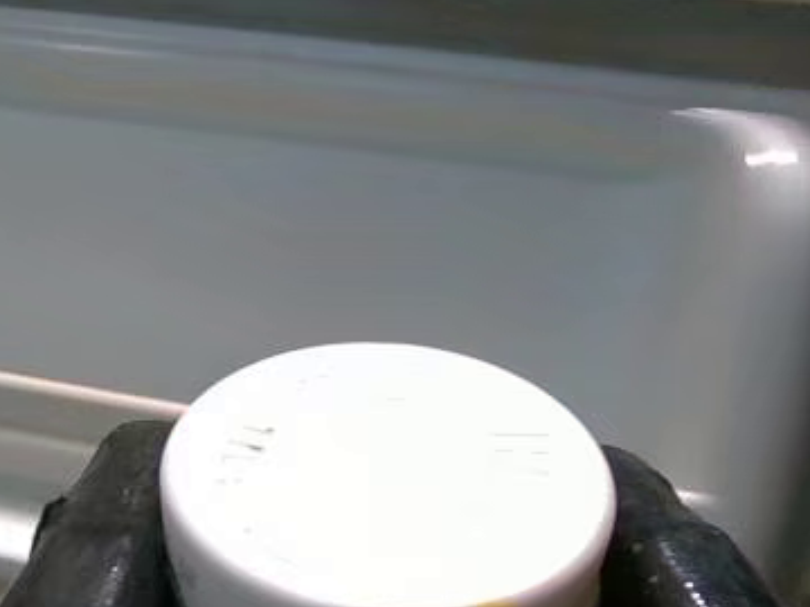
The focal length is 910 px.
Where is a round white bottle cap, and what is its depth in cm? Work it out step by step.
Position in the image: (390, 511)
Edges: (172, 559), (599, 559)
Apparent size = 599 − 172 = 427 px
Physical size ≈ 3.2 cm
Depth = focal length × physical size / apparent size = 910 × 3.2 / 427 = 6.8 cm
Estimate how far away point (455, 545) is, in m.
0.066
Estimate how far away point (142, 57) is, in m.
0.264
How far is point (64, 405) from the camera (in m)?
0.231
